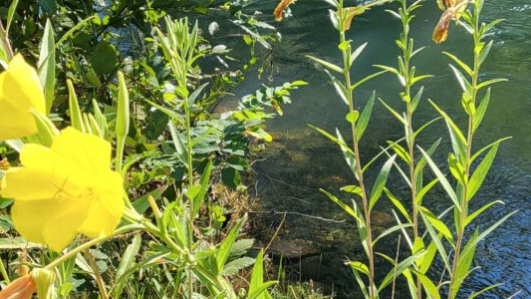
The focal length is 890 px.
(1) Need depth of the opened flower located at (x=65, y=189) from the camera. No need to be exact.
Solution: 0.53 metres.
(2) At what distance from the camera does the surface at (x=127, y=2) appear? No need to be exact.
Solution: 1.34 metres.
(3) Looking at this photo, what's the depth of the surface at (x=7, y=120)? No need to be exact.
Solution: 0.56 metres.
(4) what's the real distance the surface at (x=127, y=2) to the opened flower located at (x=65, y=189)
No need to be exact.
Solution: 0.87 metres.
